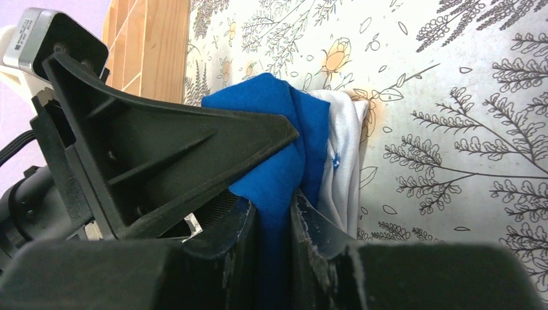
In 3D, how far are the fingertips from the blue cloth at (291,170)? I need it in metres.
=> Approximately 0.031 m.
